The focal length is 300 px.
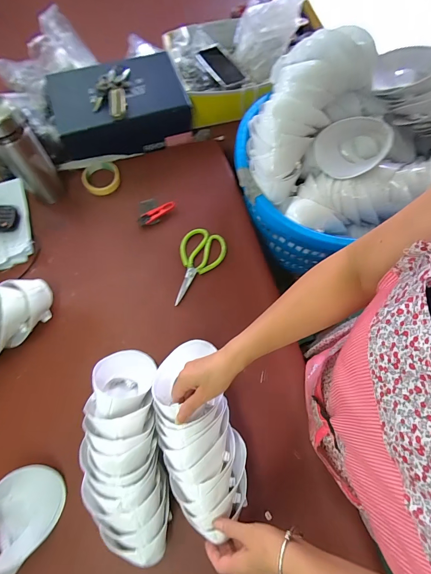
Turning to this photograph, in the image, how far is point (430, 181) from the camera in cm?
63.0

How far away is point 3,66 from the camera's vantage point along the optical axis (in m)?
0.883

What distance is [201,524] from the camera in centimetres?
44.9

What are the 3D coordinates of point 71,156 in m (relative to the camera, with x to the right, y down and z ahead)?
(-0.359, -0.320, 0.772)

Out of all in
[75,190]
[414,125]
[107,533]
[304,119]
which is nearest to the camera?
[107,533]

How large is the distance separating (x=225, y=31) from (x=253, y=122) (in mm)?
450

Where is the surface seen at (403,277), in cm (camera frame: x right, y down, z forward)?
(16.5, -0.7, 26.9)

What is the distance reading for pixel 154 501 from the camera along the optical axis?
46.1 centimetres

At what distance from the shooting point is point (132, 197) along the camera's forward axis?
0.761m

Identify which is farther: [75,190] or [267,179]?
[75,190]

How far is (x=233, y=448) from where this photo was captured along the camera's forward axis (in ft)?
1.674

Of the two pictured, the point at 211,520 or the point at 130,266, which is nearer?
the point at 211,520

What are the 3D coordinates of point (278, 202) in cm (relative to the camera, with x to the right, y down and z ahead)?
(13.5, -18.1, 67.2)

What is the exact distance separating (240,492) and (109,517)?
21.0 cm

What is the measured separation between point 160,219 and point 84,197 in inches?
8.15

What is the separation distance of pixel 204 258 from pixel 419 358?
52.4 centimetres

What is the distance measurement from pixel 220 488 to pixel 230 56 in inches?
39.67

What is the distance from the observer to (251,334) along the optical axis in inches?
17.34

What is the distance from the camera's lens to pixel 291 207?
2.114ft

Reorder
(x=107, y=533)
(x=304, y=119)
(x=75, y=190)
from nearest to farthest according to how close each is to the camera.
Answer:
(x=107, y=533) < (x=304, y=119) < (x=75, y=190)

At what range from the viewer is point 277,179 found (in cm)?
63.2

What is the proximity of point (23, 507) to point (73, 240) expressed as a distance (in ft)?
1.742

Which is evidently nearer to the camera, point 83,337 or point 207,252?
point 83,337
